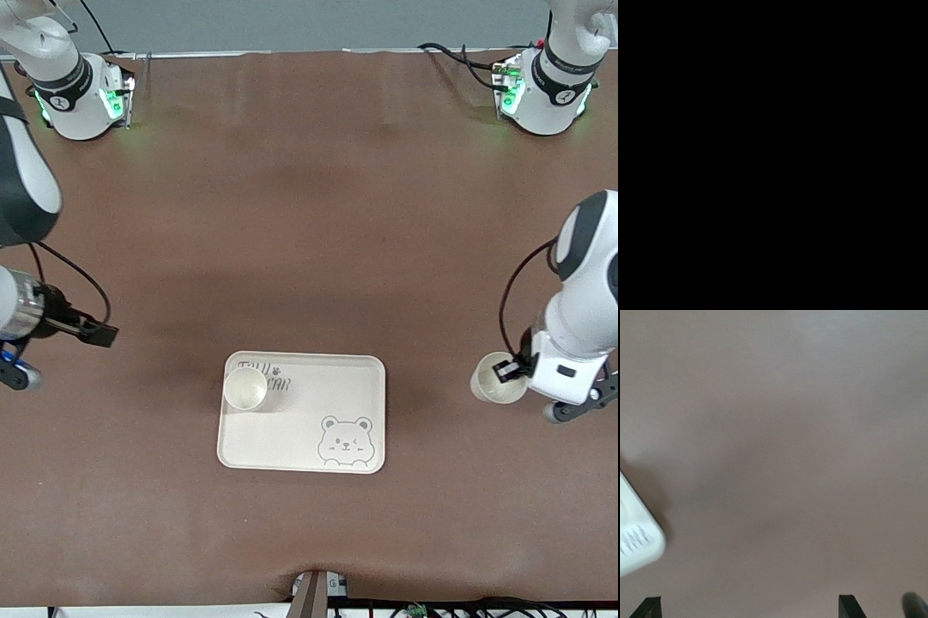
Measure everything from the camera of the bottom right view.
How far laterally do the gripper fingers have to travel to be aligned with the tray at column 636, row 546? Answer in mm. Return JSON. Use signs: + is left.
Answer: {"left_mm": 164}
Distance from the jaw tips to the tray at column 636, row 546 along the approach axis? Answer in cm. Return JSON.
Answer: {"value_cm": 23.1}
